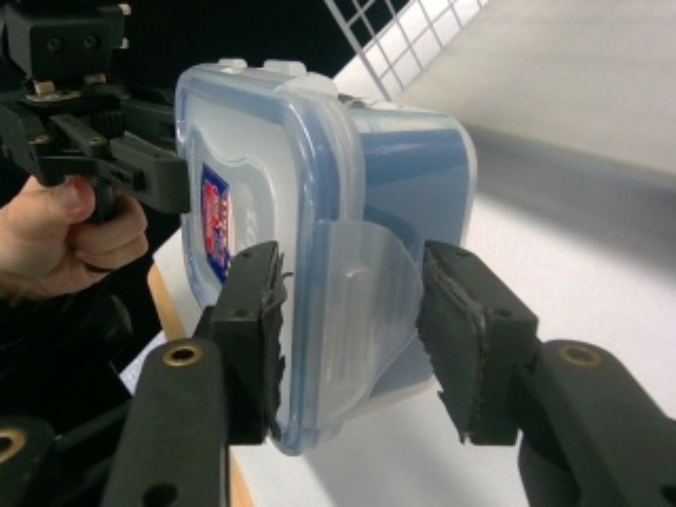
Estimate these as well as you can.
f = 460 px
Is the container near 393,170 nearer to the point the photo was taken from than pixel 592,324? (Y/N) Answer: Y
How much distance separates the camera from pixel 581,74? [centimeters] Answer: 28.9
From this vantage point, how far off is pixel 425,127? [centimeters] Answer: 9.9
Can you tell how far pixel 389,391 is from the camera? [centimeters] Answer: 12.8
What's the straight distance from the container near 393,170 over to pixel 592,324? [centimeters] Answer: 16.8
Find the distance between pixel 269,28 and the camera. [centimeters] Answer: 106.2
